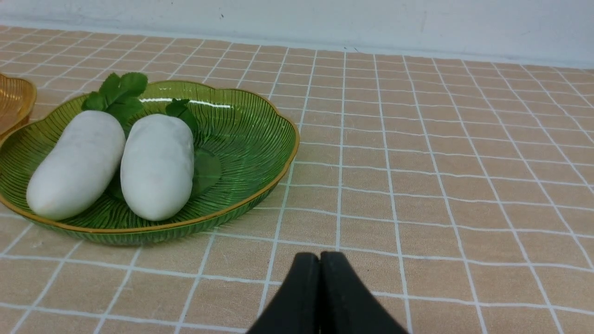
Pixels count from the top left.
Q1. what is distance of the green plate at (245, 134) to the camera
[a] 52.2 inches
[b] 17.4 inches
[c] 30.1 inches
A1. b

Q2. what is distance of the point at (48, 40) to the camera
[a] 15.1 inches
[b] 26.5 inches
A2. b

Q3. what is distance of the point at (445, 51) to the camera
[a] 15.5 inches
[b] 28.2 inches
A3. b

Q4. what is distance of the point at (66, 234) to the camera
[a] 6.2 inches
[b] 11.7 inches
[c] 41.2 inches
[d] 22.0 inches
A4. b

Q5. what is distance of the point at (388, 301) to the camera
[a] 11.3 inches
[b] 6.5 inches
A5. a

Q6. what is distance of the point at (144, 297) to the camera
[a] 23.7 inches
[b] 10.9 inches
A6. b

